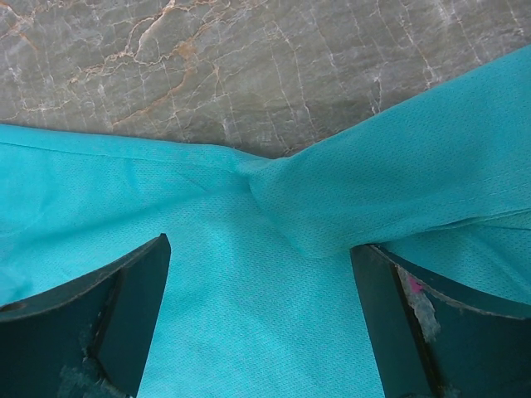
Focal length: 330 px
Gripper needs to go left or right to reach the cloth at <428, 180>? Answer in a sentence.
To line up with the cloth at <428, 180>, the gripper must shift right.
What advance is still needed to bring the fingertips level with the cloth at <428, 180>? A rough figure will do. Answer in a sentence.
Along the tool axis, the cloth at <428, 180> sits beyond the tool tip by 18 millimeters.
